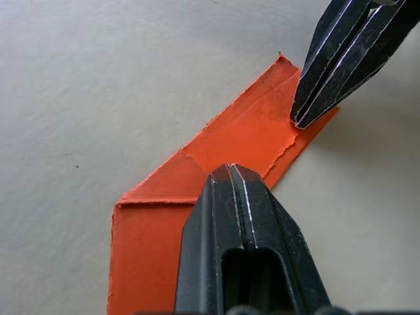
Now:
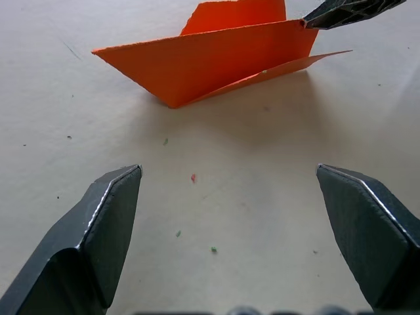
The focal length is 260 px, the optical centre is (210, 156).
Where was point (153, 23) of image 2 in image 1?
[56, 78]
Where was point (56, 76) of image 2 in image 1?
out of view
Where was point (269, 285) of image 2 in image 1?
out of view
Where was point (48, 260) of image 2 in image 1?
on the gripper
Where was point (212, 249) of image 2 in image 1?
out of view
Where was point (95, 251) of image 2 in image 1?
on the gripper
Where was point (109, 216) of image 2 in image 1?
on the gripper
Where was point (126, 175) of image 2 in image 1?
on the gripper
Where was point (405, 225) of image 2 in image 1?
on the gripper
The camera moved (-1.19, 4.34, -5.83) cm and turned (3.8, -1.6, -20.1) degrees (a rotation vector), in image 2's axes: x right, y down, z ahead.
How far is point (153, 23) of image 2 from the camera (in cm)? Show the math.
In image 1: (56, 78)
Lens distortion: small
Corrected for the turn = (56, 78) rotated by (-3.8, 1.6, 20.1) degrees = (101, 52)
Parallax in x = 101 - 153 = -52 px
Pixels from centre = 101 - 210 = -109 px
Depth = (focal length * move right - pixels from centre * move ahead) / parallax = (260 * (-1.19) - (-109) * (-5.83)) / (-52) = (-309.4 - 635.47) / (-52) = -944.87 / (-52) = 18.2 cm
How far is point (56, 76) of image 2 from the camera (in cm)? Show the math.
In image 1: out of view, so can't triangulate
Depth by eye ≈ 13.8 cm
